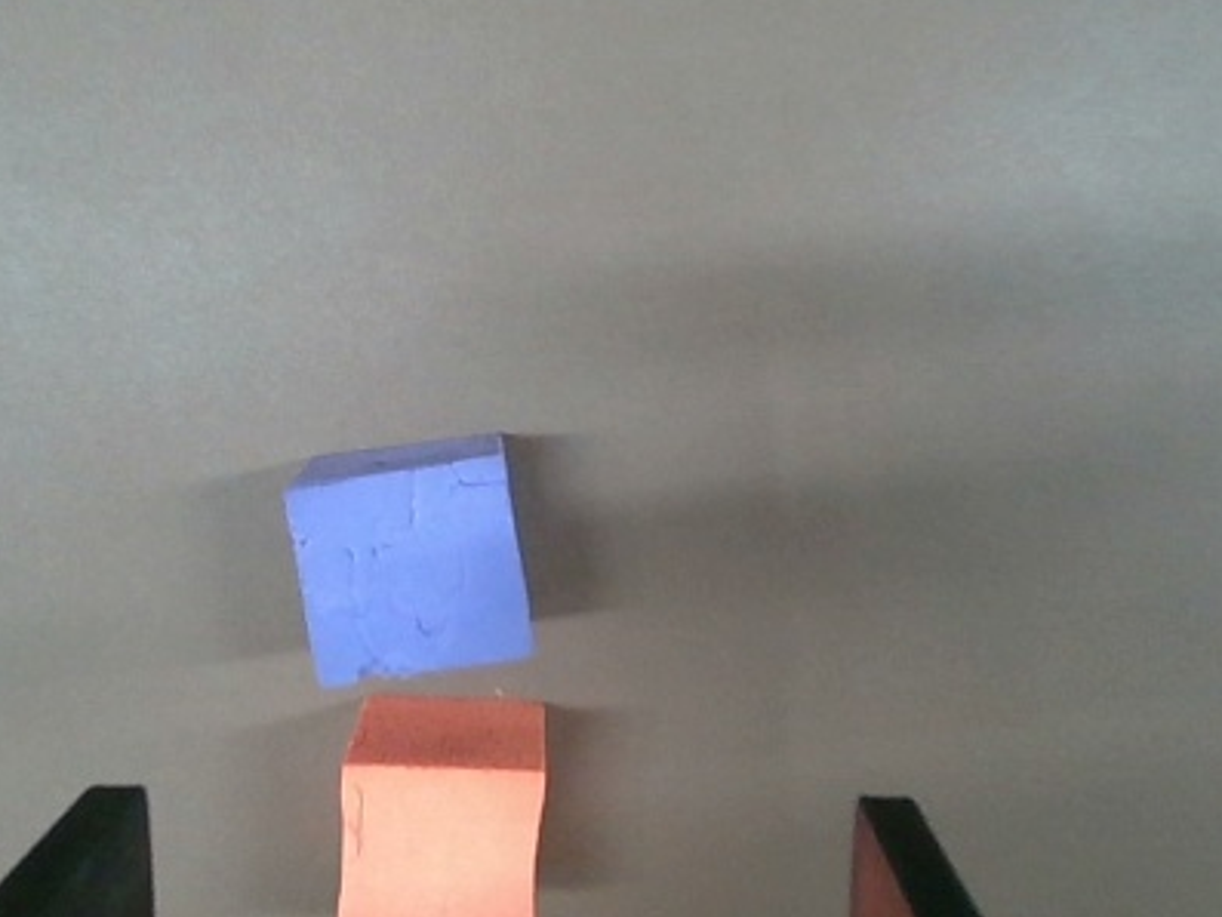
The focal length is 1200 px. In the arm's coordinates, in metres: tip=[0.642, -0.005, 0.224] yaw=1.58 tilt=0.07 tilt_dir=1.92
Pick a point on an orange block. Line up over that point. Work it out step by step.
Orange block: pixel (407, 823)
Spot straight below the gripper: (505, 595)
Error right in the picture ≈ -0.013 m
Error up in the picture ≈ 0.007 m (measured parallel to the ground, though from here the point appears below the landing spot)
Picture right, in the arm's axes = (cos(yaw), sin(yaw)) = (cos(1.58), sin(1.58)) = (-0.009, 1.000)
Picture up, in the arm's axes = (-sin(yaw), cos(yaw)) = (-1.000, -0.009)
Move = error right × picture right + error up × picture up = -0.013 × (-0.009, 1.000) + 0.007 × (-1.000, -0.009) = (-0.007, -0.013) m
Goal = tip + move = (0.642, -0.005) + (-0.007, -0.013) = (0.635, -0.018) m
Distance to move = √((-0.007)² + (-0.013)²) = 0.015 m
Lined up to begin with (within 0.02 m)? 0.015 < 0.02, so yes
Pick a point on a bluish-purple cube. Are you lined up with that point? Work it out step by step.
Bluish-purple cube: pixel (407, 552)
Spot straight below the gripper: (505, 595)
Error right in the picture ≈ -0.026 m
Error up in the picture ≈ 0.013 m
Picture right, in the arm's axes = (cos(yaw), sin(yaw)) = (cos(1.58), sin(1.58)) = (-0.009, 1.000)
Picture up, in the arm's axes = (-sin(yaw), cos(yaw)) = (-1.000, -0.009)
Move = error right × picture right + error up × picture up = -0.026 × (-0.009, 1.000) + 0.013 × (-1.000, -0.009) = (-0.013, -0.026) m
Goal = tip + move = (0.642, -0.005) + (-0.013, -0.026) = (0.629, -0.031) m
Distance to move = √((-0.013)² + (-0.026)²) = 0.029 m
Lined up (within 0.02 m)? 0.029 ≥ 0.02, so no
